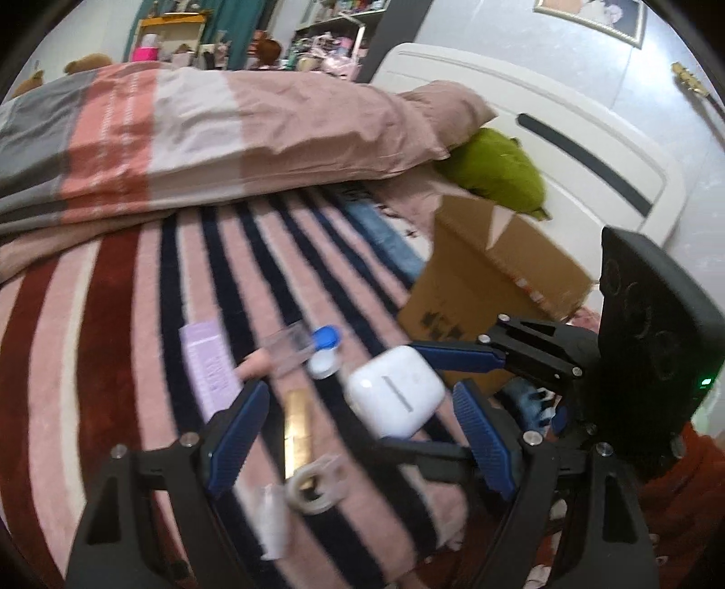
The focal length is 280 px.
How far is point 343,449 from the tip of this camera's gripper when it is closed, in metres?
0.128

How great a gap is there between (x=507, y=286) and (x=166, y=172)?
45.6cm

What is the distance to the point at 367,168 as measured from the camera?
0.525 m

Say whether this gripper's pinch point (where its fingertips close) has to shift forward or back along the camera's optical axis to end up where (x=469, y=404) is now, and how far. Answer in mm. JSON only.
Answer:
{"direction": "back", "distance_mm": 34}

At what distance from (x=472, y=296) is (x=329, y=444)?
19.0 cm

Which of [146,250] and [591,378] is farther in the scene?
[146,250]

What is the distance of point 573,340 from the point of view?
0.137 meters

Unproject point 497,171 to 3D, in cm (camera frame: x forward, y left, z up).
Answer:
(60.4, -35.8, 35.6)

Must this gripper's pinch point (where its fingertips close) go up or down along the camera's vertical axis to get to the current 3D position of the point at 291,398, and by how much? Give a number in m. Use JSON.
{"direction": "down", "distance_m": 0.044}

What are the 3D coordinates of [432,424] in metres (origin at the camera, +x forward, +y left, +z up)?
(0.263, -0.074, -0.122)

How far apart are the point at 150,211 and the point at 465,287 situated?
0.456 meters

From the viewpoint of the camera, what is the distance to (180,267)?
30.3cm

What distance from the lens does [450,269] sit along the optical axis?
10.47 inches

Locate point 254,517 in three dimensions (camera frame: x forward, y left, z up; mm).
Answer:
(152, 80, -158)

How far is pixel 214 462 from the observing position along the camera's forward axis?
0.063 meters

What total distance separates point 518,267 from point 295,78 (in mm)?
576

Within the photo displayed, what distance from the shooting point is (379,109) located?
1.584ft

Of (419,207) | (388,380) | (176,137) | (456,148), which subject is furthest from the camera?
(456,148)

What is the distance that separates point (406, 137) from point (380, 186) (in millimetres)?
145

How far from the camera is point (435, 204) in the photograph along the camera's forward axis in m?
0.562

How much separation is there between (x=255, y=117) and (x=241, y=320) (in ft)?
1.178

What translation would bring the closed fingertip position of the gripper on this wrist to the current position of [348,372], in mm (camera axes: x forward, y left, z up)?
(150, 13, -33)

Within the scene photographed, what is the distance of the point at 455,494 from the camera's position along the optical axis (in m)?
0.212

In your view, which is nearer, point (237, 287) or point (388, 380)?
point (388, 380)

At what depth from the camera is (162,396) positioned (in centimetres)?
18.8

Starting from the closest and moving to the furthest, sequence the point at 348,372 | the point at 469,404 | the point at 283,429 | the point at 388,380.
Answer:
the point at 469,404
the point at 388,380
the point at 283,429
the point at 348,372
